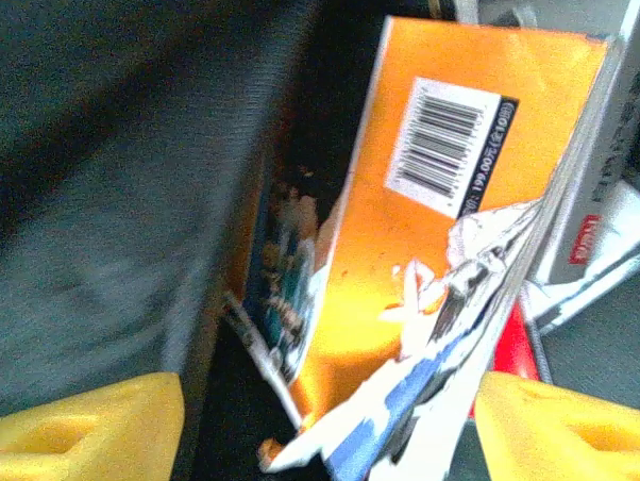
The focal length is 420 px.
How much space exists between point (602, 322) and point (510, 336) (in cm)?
3.7

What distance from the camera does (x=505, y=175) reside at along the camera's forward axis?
10.5cm

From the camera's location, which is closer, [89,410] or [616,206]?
[89,410]

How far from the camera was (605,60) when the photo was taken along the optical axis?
87mm

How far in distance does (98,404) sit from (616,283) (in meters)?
0.173

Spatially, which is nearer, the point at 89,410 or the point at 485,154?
the point at 89,410

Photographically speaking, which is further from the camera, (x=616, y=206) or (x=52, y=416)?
(x=616, y=206)

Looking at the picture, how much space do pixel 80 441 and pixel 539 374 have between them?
0.177 metres

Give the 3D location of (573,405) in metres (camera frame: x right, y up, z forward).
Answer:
(0.045, -0.029, 0.072)

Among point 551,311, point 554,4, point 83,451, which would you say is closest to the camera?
point 83,451

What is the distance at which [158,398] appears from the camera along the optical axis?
0.275 ft

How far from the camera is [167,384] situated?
0.287 ft

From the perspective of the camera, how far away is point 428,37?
0.381ft

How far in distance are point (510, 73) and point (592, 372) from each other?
12.9 cm

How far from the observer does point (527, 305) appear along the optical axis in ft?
0.591

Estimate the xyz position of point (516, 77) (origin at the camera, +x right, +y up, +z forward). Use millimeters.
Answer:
(48, 40, 100)

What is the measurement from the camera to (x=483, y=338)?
4.42 inches

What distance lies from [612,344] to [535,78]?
117 millimetres

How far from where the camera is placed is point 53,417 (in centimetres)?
7.2

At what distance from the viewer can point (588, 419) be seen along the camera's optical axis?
7.0cm

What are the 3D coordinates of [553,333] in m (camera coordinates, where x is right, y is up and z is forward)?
(0.100, -0.040, 0.175)

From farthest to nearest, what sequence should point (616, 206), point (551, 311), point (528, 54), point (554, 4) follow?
point (551, 311) > point (616, 206) > point (554, 4) > point (528, 54)

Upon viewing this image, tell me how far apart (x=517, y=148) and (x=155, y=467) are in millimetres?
108
